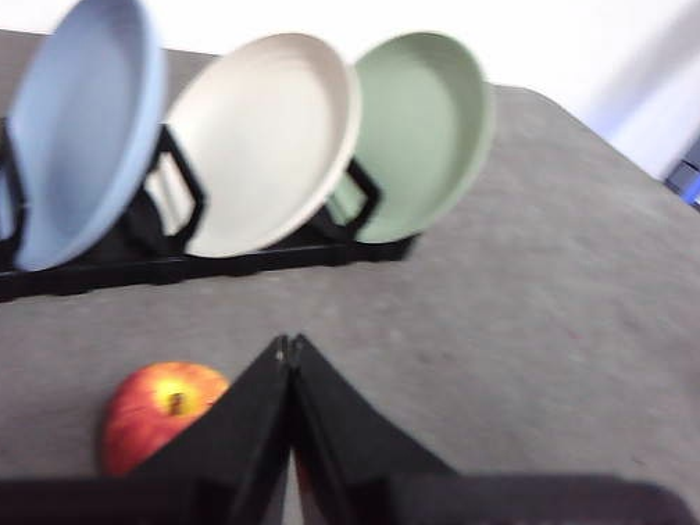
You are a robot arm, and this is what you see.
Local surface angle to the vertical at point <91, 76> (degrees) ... 15°
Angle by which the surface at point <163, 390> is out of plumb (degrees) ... 88°
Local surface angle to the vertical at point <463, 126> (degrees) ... 17°
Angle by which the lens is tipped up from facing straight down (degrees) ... 54°
